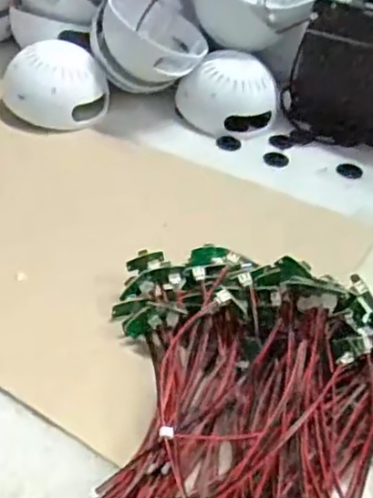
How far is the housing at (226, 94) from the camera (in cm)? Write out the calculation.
Edges: (175, 94), (277, 94)
Real span ~ 11.4 cm
Span in the image = 277 - 175 = 102 px
Focal length ~ 630 px
Distance from the camera = focal length * real span / span in the image = 630 * 11.4 / 102 = 70.4 cm
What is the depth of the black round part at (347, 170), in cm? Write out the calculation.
Edges: (335, 168), (363, 173)
Real span ~ 2.9 cm
Span in the image = sqrt((363 - 335)**2 + (173 - 168)**2) = 28 px
Distance from the camera = focal length * real span / span in the image = 630 * 2.9 / 28 = 65.2 cm
